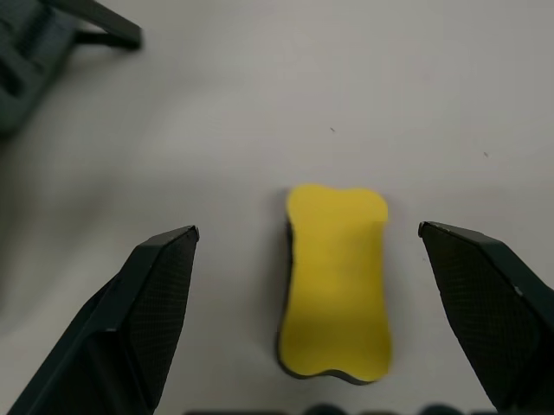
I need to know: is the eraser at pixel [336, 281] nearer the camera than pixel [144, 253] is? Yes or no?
No.
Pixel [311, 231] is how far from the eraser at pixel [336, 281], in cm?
Around 2.1 cm.
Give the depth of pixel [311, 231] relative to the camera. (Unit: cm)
The depth is 12.9 cm.
